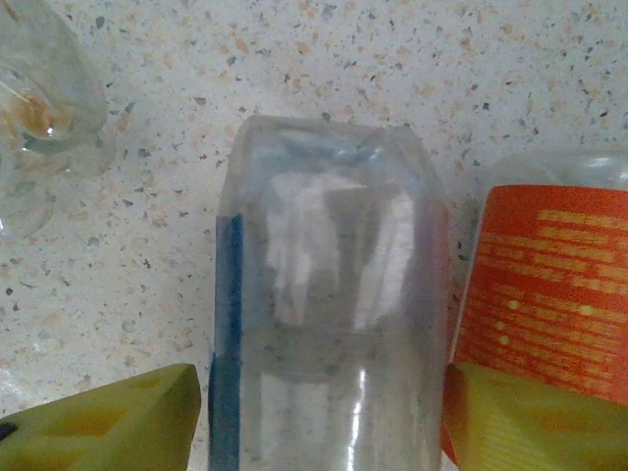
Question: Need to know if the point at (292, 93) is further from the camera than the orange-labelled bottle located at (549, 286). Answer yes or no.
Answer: yes

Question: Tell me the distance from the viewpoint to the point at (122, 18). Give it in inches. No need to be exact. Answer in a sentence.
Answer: The estimated depth of the point at (122, 18) from the camera is 4 inches.

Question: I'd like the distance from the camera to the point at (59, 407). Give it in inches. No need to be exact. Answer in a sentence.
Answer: The z-distance from the camera to the point at (59, 407) is 3 inches.

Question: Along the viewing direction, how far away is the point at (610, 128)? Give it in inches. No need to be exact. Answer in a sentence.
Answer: The distance between the camera and the point at (610, 128) comes out to 5 inches.

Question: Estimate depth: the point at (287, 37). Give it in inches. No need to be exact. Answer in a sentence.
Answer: The point at (287, 37) appears at a camera distance of 5 inches.

